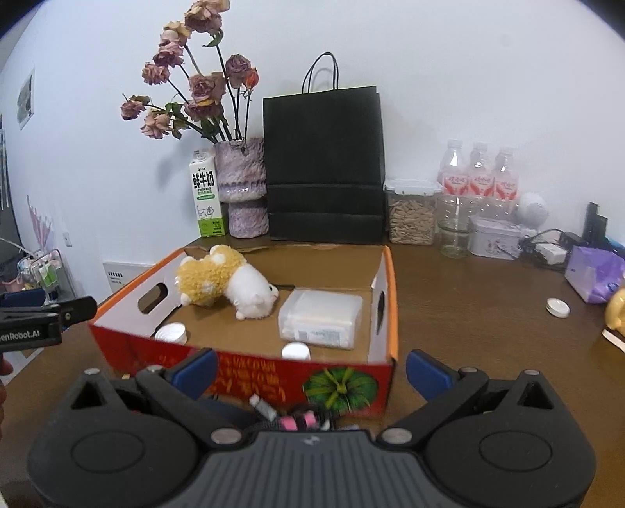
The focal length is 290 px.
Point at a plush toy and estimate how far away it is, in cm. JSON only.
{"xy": [224, 272], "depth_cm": 37.2}
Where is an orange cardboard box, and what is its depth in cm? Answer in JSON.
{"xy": [346, 380], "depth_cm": 20.9}
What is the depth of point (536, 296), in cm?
37.2
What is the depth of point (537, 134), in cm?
45.8
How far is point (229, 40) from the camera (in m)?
0.557
